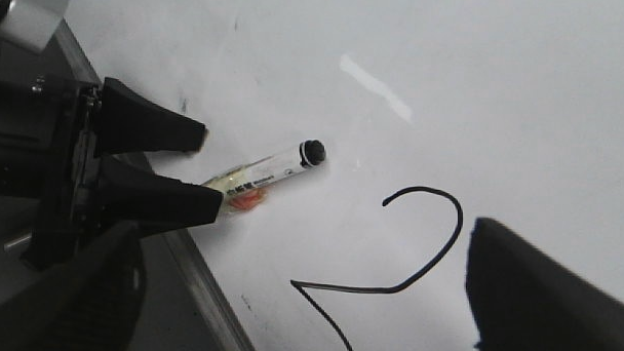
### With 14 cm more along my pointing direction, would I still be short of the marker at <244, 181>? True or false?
true

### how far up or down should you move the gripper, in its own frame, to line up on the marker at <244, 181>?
down by 7.0 cm

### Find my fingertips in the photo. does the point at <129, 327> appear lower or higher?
lower

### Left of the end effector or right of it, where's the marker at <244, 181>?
left

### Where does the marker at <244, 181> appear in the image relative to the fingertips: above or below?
above

